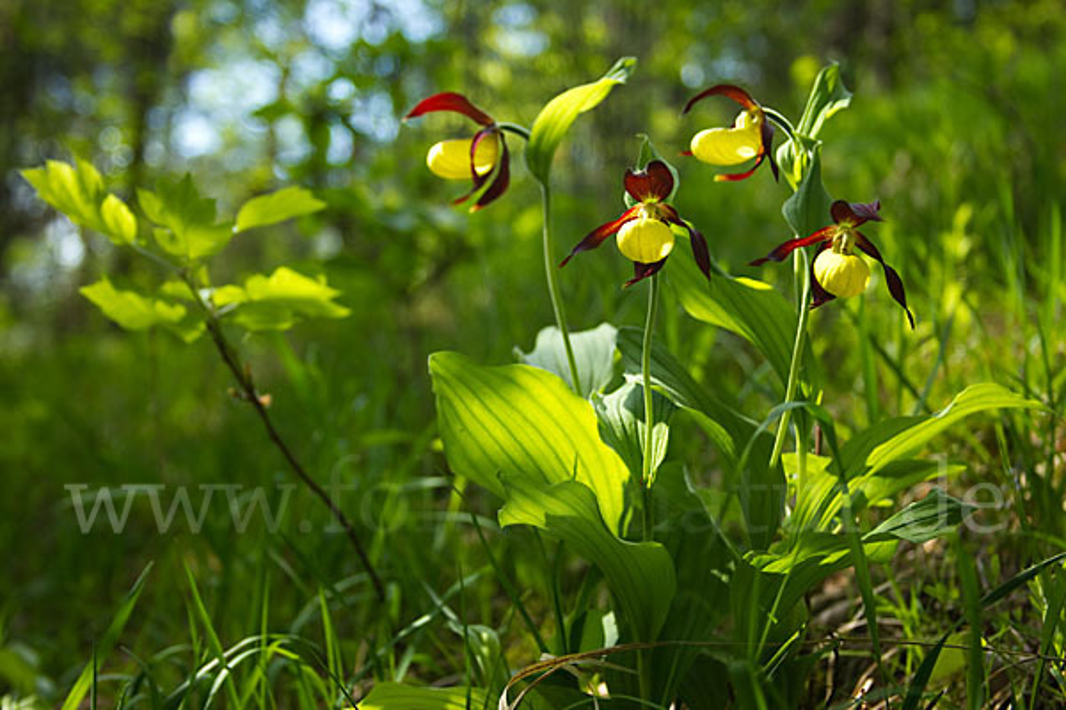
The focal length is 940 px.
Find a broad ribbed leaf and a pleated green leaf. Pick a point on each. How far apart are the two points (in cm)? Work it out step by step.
Broad ribbed leaf: pixel (723, 437), depth ≈ 55.9 cm
Pleated green leaf: pixel (523, 430), depth ≈ 56.7 cm
Gap across the image ≈ 12.0 cm
Depth gap = 56.7 − 55.9 = 0.8 cm
Distance = √(gap across the image² + depth gap²) = √(12.0² + 0.8²) = 12.0 cm
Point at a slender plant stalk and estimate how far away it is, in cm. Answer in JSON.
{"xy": [647, 465], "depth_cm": 55.6}
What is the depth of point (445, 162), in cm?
57.2
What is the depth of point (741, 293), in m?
0.572
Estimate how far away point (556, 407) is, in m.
0.553
